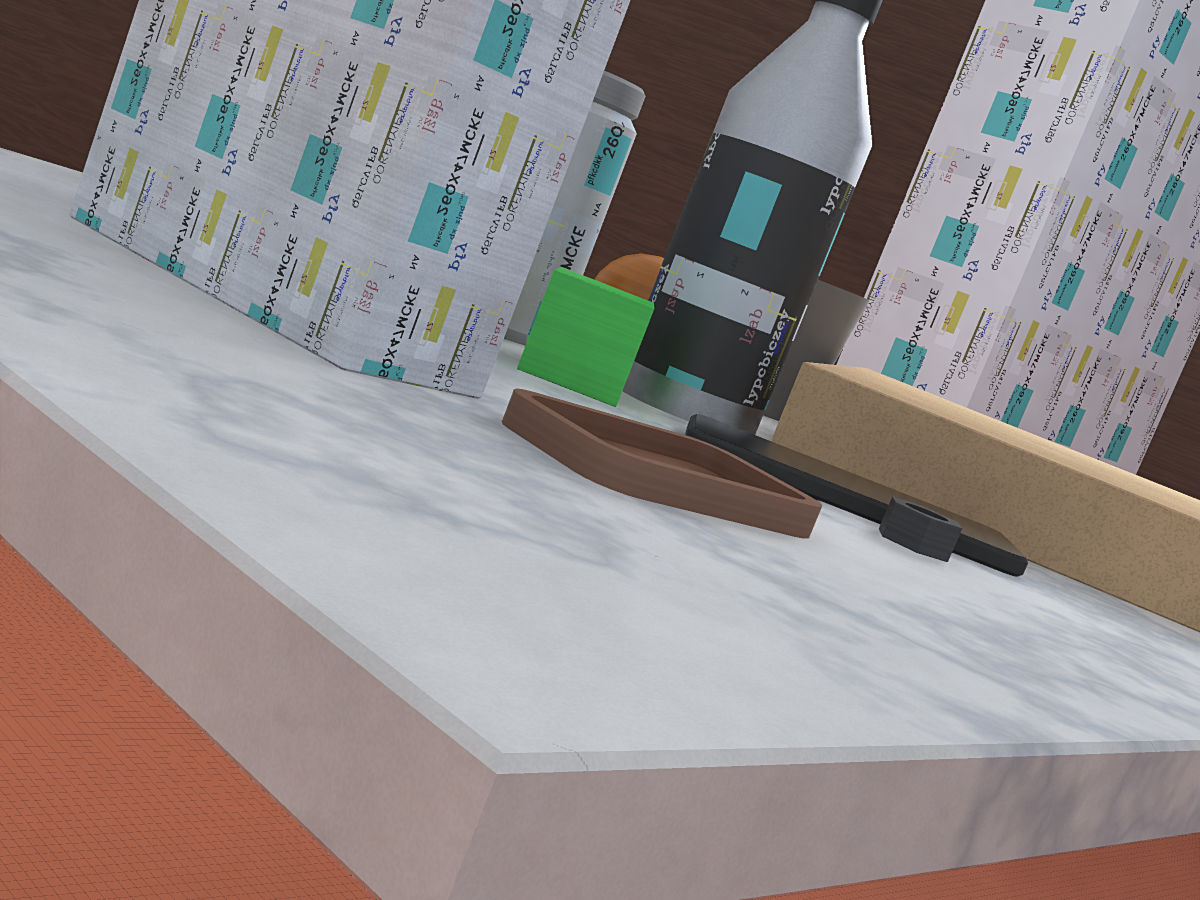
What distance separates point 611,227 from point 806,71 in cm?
299.9

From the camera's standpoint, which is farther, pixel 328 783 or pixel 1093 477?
pixel 1093 477

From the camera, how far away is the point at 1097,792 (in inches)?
14.16

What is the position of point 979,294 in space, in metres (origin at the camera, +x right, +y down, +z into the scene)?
(0.499, -0.204, 1.998)

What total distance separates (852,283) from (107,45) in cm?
204.3

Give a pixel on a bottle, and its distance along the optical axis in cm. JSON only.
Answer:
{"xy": [759, 224], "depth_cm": 66.8}

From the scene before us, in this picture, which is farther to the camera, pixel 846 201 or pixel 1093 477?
pixel 846 201

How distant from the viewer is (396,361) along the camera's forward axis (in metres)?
0.474

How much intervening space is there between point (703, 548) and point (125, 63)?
0.301m

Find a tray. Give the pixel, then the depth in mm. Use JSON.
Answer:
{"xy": [657, 475], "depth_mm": 439}

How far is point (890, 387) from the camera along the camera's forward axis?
2.496 feet

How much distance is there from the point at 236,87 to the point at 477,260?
0.350 feet

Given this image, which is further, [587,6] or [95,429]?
[587,6]

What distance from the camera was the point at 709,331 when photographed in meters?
0.676

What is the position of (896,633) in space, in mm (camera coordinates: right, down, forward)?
(76, 47, 388)

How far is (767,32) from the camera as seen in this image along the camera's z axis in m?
3.524

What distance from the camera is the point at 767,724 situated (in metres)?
0.265

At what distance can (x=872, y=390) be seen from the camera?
0.669 m

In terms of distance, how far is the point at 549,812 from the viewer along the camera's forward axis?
0.701 feet
